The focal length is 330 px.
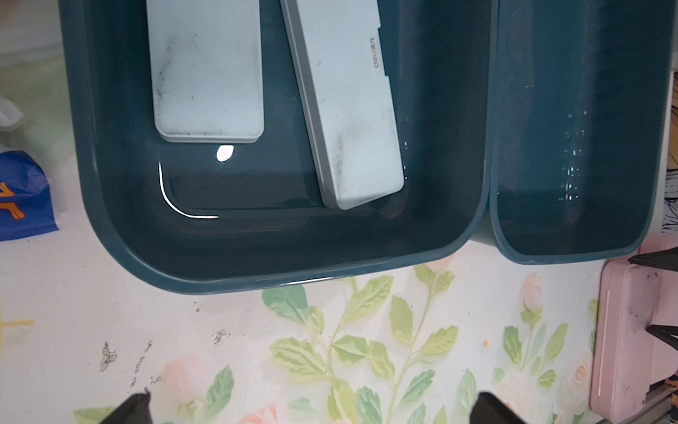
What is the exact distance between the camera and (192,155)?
213 mm

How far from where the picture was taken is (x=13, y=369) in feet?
0.568

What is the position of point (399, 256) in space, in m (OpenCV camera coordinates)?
(0.037, 0.026, 0.209)

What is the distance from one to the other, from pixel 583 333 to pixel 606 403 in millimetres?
89

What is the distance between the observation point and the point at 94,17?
0.459ft

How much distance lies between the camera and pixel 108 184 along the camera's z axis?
141 millimetres

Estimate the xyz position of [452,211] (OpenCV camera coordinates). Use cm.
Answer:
(8.4, 0.0, 25.7)

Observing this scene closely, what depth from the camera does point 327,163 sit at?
0.774 ft

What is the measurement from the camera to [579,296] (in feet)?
1.460

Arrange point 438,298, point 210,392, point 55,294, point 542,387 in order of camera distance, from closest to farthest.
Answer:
point 55,294
point 210,392
point 438,298
point 542,387

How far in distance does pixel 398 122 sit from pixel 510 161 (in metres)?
0.149

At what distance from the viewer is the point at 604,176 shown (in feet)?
1.305

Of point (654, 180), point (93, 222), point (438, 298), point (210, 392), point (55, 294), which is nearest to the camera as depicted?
point (93, 222)

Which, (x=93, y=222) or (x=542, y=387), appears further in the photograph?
(x=542, y=387)

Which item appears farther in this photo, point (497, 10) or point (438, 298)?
point (438, 298)

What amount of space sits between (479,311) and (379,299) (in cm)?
13.0

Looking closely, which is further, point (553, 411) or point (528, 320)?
point (553, 411)

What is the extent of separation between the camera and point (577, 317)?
44.7 cm

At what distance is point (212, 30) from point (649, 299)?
60.6cm

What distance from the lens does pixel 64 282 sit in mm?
183

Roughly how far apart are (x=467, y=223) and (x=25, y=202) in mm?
265

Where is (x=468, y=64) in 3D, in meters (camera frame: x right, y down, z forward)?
(0.092, -0.099, 0.253)

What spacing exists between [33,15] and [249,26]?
0.380 ft
